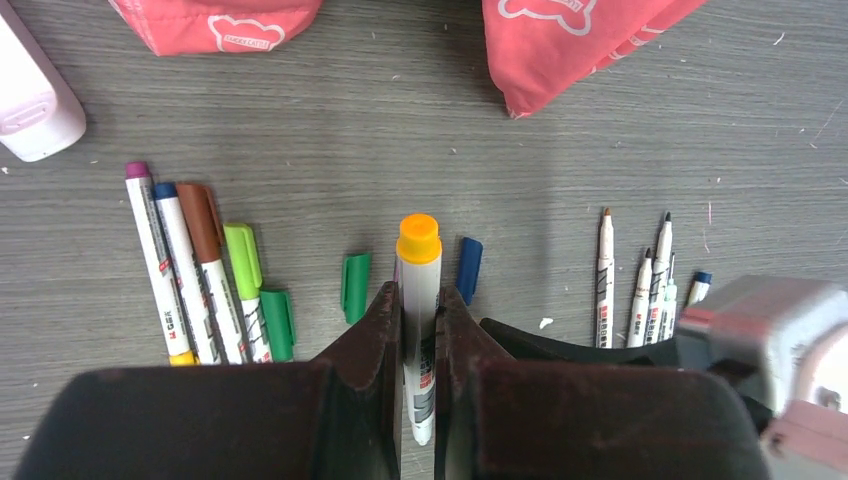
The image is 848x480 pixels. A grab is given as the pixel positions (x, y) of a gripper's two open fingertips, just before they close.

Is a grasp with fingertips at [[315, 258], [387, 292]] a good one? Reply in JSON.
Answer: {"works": true}

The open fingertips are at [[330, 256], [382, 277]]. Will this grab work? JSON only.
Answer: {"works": true}

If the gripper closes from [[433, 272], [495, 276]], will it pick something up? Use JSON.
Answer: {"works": true}

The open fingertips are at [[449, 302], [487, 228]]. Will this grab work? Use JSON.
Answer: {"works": true}

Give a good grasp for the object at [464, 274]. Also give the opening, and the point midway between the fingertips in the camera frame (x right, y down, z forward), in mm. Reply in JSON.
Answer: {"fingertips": [[439, 262], [491, 267]], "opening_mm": 35, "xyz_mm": [26, 14, 268]}

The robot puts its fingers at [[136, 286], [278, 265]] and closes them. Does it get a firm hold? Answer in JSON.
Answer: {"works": true}

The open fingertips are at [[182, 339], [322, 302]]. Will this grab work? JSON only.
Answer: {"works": false, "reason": "finger_hits_object"}

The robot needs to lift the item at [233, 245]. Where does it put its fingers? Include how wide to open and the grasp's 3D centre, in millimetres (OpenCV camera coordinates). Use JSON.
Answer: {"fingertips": [[129, 279], [280, 251]], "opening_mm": 75, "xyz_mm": [-115, 12, 228]}

